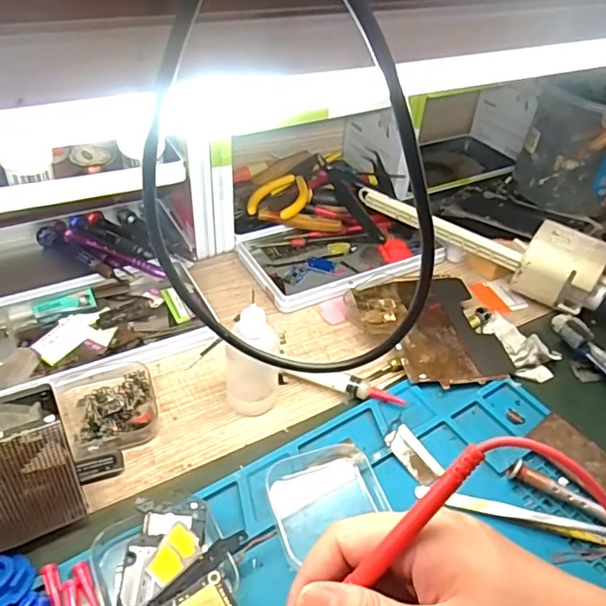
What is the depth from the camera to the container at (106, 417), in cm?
35.3
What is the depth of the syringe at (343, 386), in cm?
37.7
